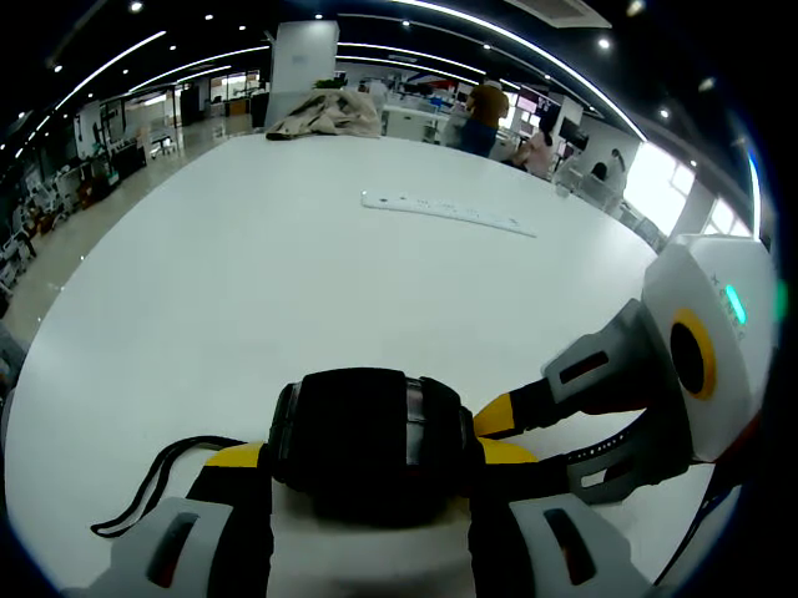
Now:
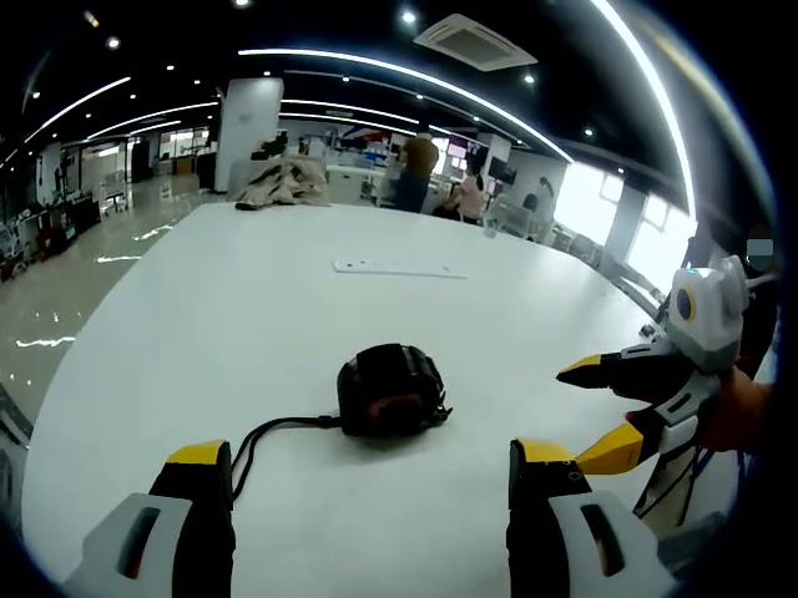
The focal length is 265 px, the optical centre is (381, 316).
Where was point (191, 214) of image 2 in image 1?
[220, 146]
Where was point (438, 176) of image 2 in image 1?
[506, 130]
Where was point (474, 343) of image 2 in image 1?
[541, 334]
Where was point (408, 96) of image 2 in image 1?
[475, 46]
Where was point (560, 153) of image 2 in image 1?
[633, 129]
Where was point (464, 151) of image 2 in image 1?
[534, 106]
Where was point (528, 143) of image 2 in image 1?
[600, 112]
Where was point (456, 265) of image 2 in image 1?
[525, 219]
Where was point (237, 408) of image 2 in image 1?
[167, 399]
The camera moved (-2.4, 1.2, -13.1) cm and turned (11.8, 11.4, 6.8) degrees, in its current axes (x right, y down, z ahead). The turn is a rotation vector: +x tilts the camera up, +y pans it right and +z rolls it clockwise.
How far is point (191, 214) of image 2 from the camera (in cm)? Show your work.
Match in image 1: (220, 146)
Lens distortion: too large to triangulate
Depth by eye ~ 65.1 cm
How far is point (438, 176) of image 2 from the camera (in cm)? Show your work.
Match in image 1: (506, 130)
Lens distortion: too large to triangulate
Depth by eye ~ 344.7 cm
